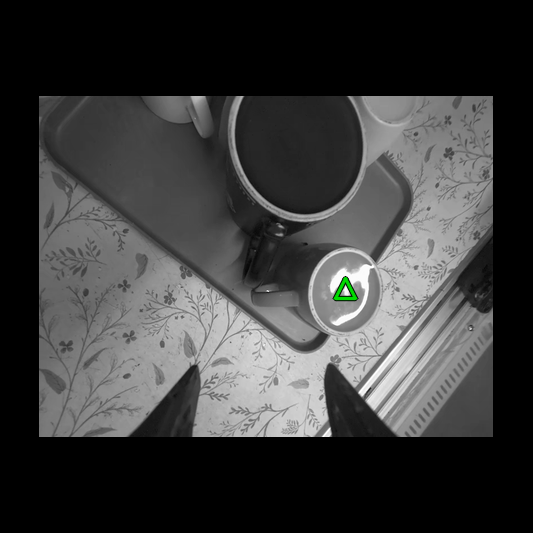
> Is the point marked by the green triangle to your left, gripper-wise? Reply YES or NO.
NO
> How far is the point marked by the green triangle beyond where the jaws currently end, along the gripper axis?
approximately 8.0 centimeters
